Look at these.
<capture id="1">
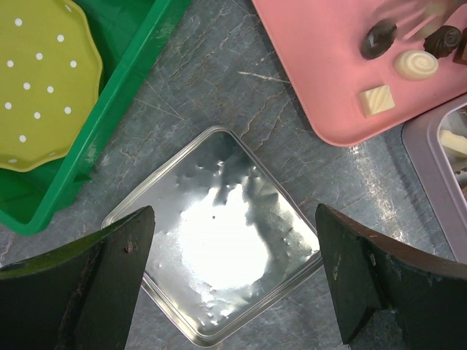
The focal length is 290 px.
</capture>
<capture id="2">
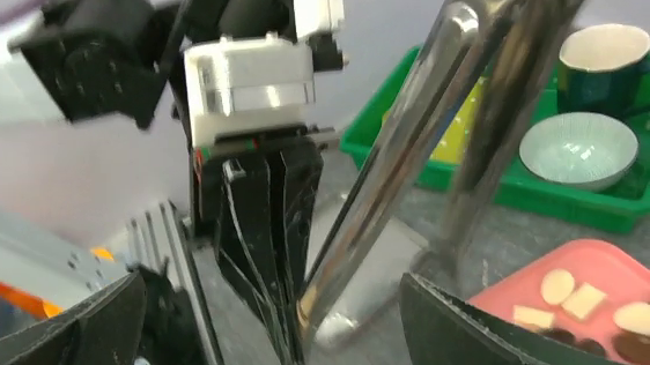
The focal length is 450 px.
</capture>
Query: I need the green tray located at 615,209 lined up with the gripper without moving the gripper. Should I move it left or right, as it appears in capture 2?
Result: left
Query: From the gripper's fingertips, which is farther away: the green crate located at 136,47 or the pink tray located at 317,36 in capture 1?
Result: pink tray
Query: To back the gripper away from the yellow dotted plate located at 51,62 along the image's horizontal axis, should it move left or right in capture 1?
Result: right
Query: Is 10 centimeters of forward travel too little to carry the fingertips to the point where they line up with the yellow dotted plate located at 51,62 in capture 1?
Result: Yes.
